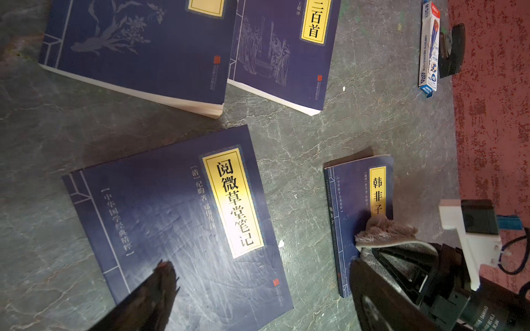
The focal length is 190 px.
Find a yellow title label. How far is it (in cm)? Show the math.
Pixel: (225, 170)
Edge pixels: (220, 152), (248, 252)
Span in the image = sqrt((248 - 220)^2 + (252 - 152)^2) = 104 px
True span ≈ 9.0 cm
Distance from the camera = focal length * true span / span in the image = 190 * 9.0 / 104 = 16.4 cm
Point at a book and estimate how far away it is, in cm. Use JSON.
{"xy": [174, 203], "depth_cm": 14.6}
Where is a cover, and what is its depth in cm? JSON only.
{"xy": [151, 46], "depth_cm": 15.6}
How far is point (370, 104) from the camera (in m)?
0.328
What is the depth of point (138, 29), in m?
0.153
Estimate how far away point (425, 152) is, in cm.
42.5
